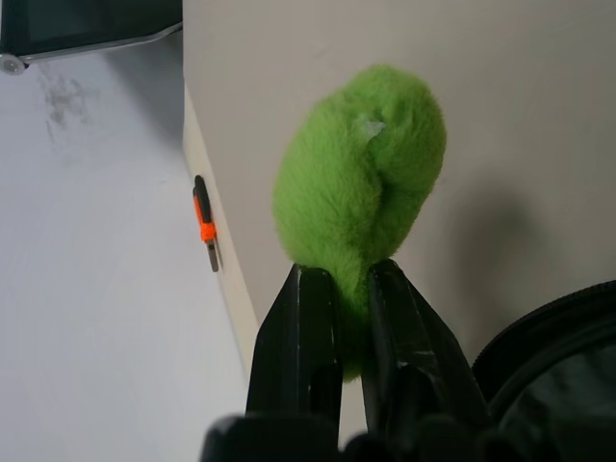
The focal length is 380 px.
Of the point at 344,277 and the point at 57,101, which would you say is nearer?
the point at 344,277

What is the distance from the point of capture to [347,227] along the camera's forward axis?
0.075 meters

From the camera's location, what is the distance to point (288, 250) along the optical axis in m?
0.084

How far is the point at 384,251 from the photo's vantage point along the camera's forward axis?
82 mm

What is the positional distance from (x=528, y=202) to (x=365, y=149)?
7.4cm

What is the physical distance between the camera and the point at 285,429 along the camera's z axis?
0.052 meters

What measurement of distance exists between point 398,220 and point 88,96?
938mm

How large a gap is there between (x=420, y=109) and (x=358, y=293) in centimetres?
3.8

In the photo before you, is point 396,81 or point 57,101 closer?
point 396,81

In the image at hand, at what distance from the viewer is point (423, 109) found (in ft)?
0.241

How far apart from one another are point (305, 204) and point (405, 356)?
34mm

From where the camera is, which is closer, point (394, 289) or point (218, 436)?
point (218, 436)

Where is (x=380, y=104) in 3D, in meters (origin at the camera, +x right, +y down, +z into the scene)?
(0.014, -0.025, 0.072)

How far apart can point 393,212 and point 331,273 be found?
1.8 cm

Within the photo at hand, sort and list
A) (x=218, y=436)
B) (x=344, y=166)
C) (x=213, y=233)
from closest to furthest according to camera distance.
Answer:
(x=218, y=436), (x=344, y=166), (x=213, y=233)

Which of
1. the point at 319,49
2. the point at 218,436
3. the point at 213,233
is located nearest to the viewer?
the point at 218,436

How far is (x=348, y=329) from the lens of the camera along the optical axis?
0.251ft

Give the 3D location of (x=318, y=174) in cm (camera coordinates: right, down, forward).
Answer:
(0.2, -1.2, 7.4)

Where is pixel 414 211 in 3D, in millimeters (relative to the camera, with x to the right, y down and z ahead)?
(23, -5, 83)

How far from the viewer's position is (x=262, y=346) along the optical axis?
66mm

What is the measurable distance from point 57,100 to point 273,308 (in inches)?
37.20

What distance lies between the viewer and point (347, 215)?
0.242 ft

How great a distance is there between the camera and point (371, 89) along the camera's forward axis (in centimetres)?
7.4
